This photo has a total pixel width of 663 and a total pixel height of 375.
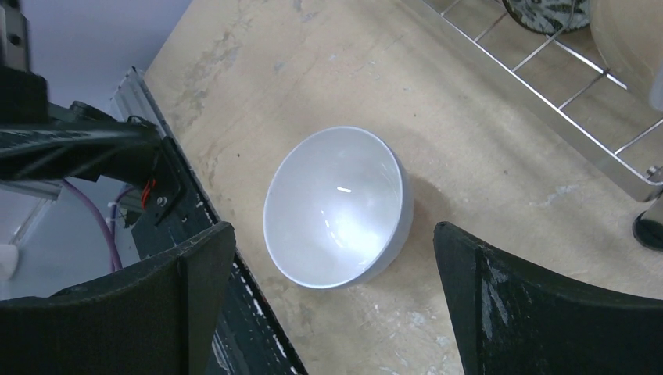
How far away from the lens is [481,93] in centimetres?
26.7

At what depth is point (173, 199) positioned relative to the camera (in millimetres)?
447

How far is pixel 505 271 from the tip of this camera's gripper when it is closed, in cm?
7.6

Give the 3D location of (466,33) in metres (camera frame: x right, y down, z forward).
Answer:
(0.110, -0.137, 0.288)

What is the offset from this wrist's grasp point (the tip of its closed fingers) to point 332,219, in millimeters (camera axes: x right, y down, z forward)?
(-3, 7, 142)

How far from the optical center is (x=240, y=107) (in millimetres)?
440

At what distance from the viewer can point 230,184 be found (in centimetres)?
40.8

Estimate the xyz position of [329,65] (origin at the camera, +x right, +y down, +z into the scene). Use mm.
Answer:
(-9, -139, 369)

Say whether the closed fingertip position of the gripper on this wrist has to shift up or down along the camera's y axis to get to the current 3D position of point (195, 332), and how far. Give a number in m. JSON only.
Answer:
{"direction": "down", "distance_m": 0.029}

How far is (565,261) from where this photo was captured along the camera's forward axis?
208mm

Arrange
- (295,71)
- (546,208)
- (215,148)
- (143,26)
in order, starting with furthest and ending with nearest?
(143,26), (215,148), (295,71), (546,208)

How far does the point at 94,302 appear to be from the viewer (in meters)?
0.064

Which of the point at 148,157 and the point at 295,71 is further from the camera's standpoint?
the point at 148,157

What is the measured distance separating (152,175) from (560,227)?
490mm

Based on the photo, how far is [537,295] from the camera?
73 millimetres

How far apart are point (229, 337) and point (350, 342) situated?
0.454 ft

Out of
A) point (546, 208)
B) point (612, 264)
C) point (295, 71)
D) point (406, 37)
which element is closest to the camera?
point (612, 264)

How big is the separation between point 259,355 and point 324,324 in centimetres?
7.6

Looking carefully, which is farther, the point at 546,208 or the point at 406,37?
the point at 406,37

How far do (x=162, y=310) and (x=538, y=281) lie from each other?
0.094 meters

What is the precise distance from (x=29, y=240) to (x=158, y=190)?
0.492m

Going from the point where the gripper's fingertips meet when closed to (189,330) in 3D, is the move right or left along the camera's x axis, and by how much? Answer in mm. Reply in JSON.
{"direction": "left", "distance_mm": 44}

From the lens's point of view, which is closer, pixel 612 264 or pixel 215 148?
pixel 612 264

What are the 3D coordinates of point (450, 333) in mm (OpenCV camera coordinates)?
(78, 96, 232)

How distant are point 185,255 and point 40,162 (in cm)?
13.6

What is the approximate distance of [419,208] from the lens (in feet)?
0.884

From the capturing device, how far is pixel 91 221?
58.5 centimetres
